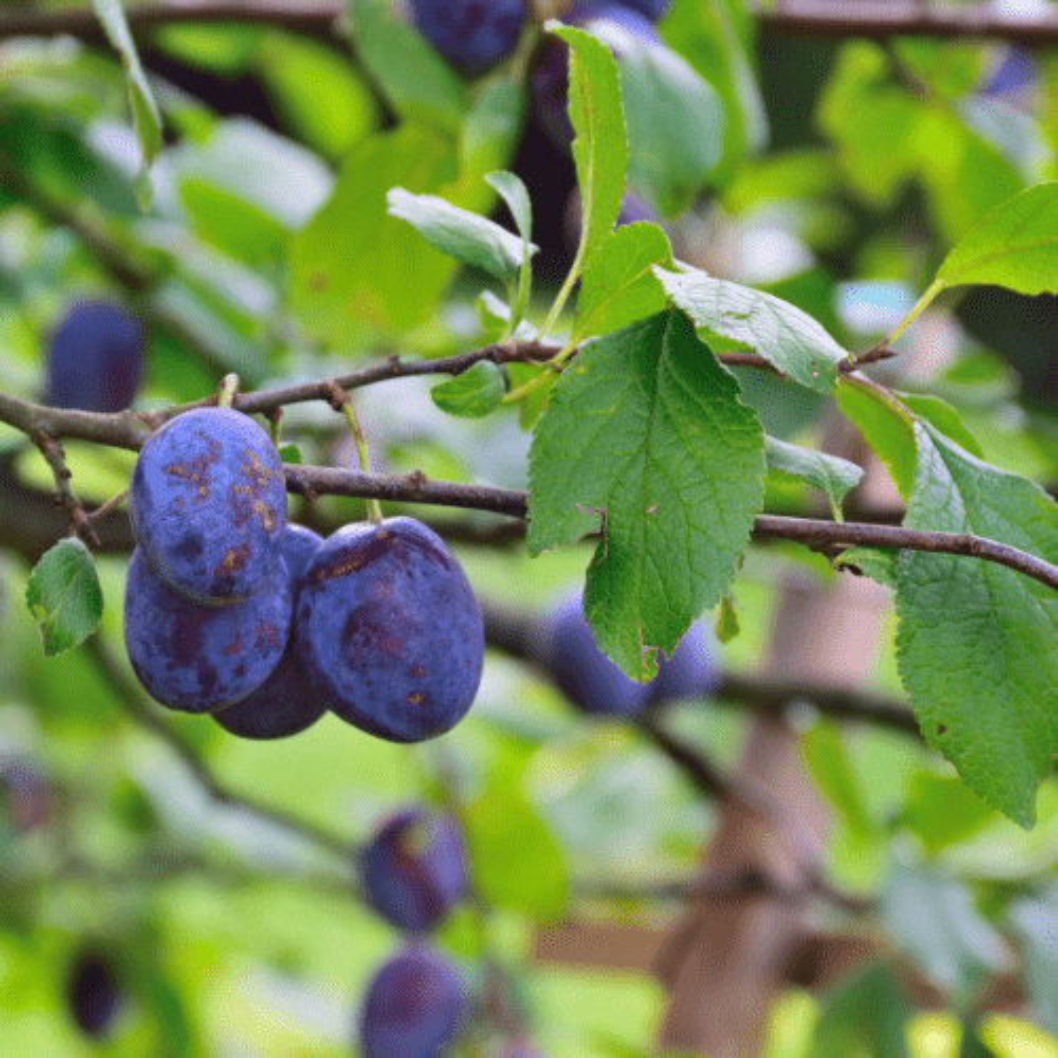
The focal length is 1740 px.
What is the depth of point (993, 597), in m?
0.319
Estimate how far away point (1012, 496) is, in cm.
33.0
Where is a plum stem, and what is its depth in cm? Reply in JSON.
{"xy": [360, 445], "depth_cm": 32.8}
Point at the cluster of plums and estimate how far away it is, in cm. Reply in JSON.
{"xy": [286, 599], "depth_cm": 33.0}
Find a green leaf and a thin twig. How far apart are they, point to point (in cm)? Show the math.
Green leaf: at (648, 481), depth ≈ 31.0 cm
Thin twig: at (64, 487), depth ≈ 32.1 cm
Difference across the image ≈ 10.7 cm
Depth difference = 32.1 - 31.0 = 1.1 cm
Distance = sqrt(difference across the image^2 + depth difference^2) = sqrt(10.7^2 + 1.1^2) = 10.8 cm
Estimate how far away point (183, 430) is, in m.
0.299
